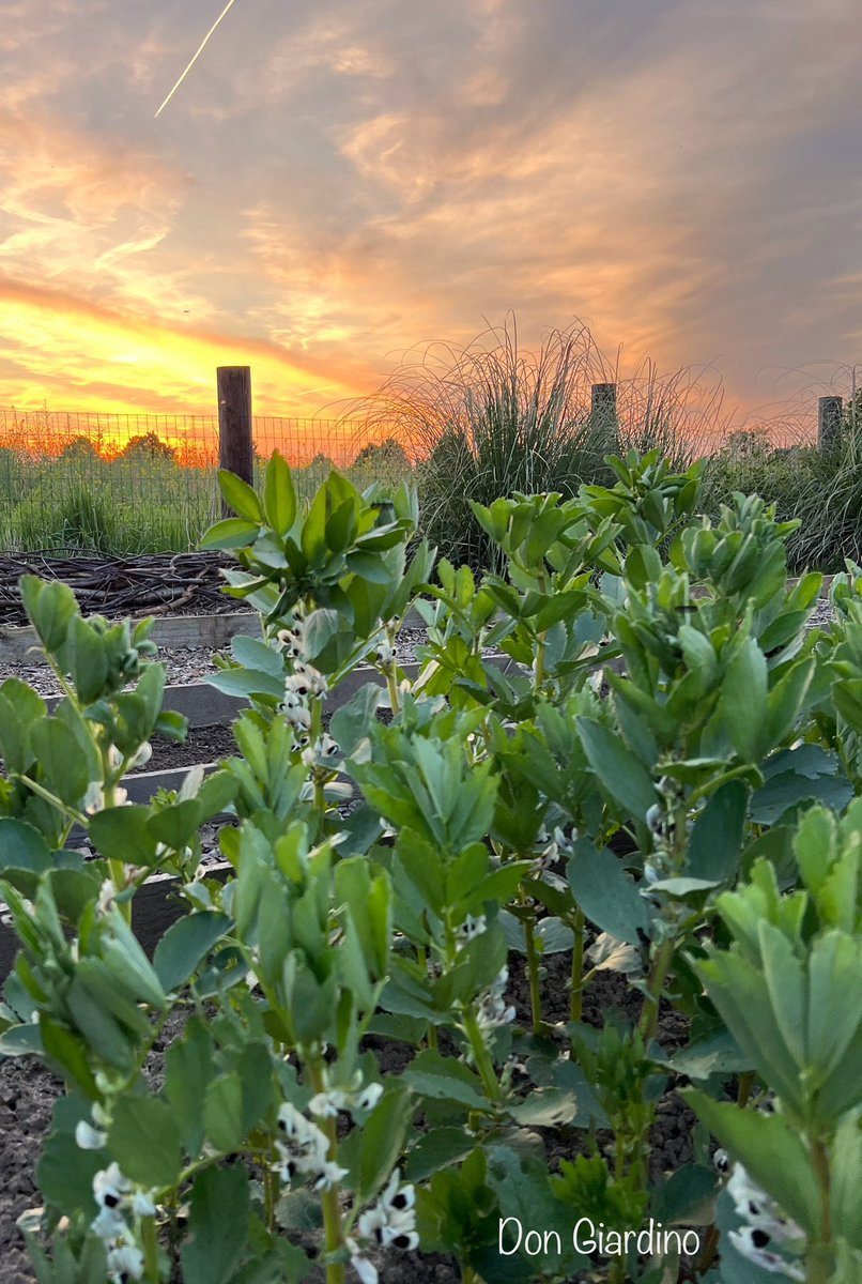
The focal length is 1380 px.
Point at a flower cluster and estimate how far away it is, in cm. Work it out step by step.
Location: (299, 678)
Endpoints: (296, 612), (303, 738)
Span in the image = sqrt((303 - 296)**2 + (738 - 612)**2) = 126 px
Actual span ~ 9.9 cm
Distance from the camera = focal length * actual span / span in the image = 1380 * 9.9 / 126 = 108.4 cm
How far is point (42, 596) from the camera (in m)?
0.980
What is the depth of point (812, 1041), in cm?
65.1
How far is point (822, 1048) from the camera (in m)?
0.650
